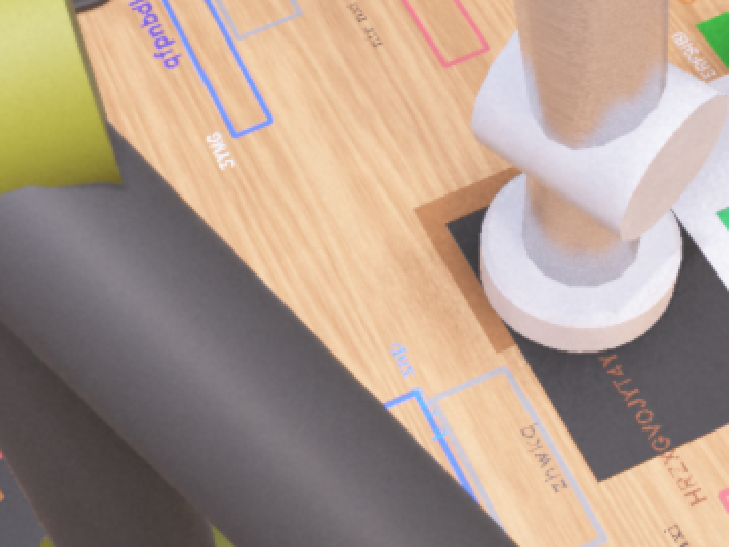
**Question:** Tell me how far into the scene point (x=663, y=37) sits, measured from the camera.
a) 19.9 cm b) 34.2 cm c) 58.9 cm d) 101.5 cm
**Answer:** c

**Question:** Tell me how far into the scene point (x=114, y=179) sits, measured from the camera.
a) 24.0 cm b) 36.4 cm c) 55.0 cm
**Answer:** b

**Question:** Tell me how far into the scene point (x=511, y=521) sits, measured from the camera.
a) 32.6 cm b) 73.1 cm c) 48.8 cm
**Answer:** b

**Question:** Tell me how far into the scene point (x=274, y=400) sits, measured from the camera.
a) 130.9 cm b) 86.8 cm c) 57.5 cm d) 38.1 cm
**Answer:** d

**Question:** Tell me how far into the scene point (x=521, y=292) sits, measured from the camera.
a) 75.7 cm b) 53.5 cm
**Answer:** a

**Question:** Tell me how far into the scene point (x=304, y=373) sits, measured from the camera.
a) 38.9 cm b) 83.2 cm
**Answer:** a

